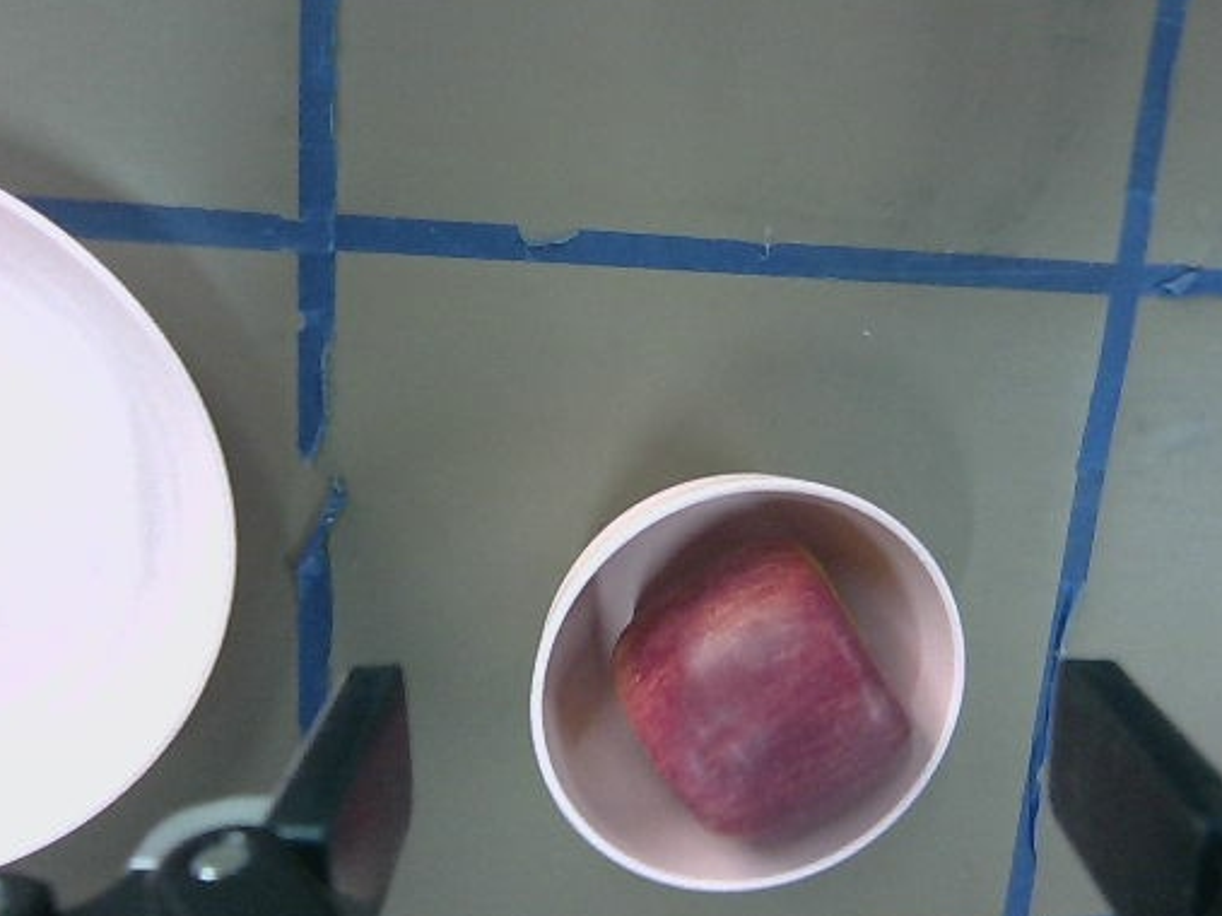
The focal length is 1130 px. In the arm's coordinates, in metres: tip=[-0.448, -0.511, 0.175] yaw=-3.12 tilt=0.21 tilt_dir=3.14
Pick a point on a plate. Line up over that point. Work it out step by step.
Plate: at (44, 517)
Going straight down, the gripper lands at: (577, 441)
Error right in the image ≈ -0.142 m
Error up in the image ≈ -0.012 m
Image right, in the arm's axes = (cos(yaw), sin(yaw)) = (cos(-3.12), sin(-3.12)) = (-1.000, -0.022)
Image up, in the arm's axes = (-sin(yaw), cos(yaw)) = (0.022, -1.000)
Move = error right · image right + error up · image up = -0.142 · (-1.000, -0.022) + (-0.012) · (0.022, -1.000) = (0.142, 0.015) m
Goal = tip + move = (-0.448, -0.511) + (0.142, 0.015) = (-0.306, -0.496) m
Distance to move = √(0.142² + 0.015²) = 0.143 m
Lined up before the move (within 0.02 m)? 0.143 ≥ 0.02, so no
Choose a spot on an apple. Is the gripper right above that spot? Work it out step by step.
Apple: at (758, 702)
Going straight down, the gripper lands at: (577, 441)
Error right in the image ≈ 0.035 m
Error up in the image ≈ -0.055 m
Image right, in the arm's axes = (cos(yaw), sin(yaw)) = (cos(-3.12), sin(-3.12)) = (-1.000, -0.022)
Image up, in the arm's axes = (-sin(yaw), cos(yaw)) = (0.022, -1.000)
Move = error right · image right + error up · image up = 0.035 · (-1.000, -0.022) + (-0.055) · (0.022, -1.000) = (-0.036, 0.054) m
Goal = tip + move = (-0.448, -0.511) + (-0.036, 0.054) = (-0.484, -0.457) m
Distance to move = √((-0.036)² + 0.054²) = 0.065 m
Lined up (within 0.02 m)? 0.065 ≥ 0.02, so no
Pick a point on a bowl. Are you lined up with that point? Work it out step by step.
Bowl: at (603, 779)
Going straight down, the gripper lands at: (577, 441)
Error right in the image ≈ 0.000 m
Error up in the image ≈ -0.087 m
Image right, in the arm's axes = (cos(yaw), sin(yaw)) = (cos(-3.12), sin(-3.12)) = (-1.000, -0.022)
Image up, in the arm's axes = (-sin(yaw), cos(yaw)) = (0.022, -1.000)
Move = error right · image right + error up · image up = 0.000 · (-1.000, -0.022) + (-0.087) · (0.022, -1.000) = (-0.002, 0.087) m
Goal = tip + move = (-0.448, -0.511) + (-0.002, 0.087) = (-0.450, -0.424) m
Distance to move = √((-0.002)² + 0.087²) = 0.087 m
Lined up (within 0.02 m)? 0.087 ≥ 0.02, so no
